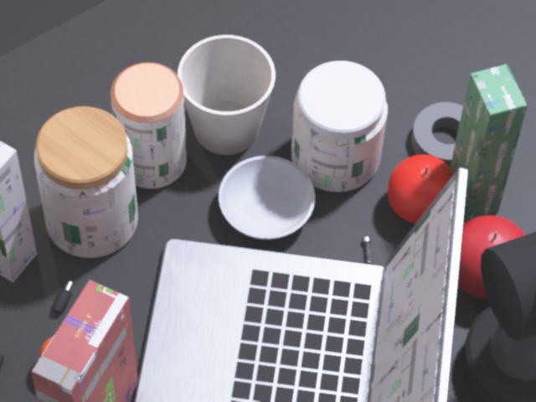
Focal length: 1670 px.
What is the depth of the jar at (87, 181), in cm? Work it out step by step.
Real size: about 8.5 cm
Endpoints: (39, 186), (134, 177)
Size in pixels = sqrt((134 - 39)^2 + (186 - 177)^2) = 95 px
Distance from the camera = focal length * real size / size in pixels = 1670 * 8.5 / 95 = 149.4 cm
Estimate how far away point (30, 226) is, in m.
1.51
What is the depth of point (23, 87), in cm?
165.3
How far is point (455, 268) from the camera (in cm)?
133.7
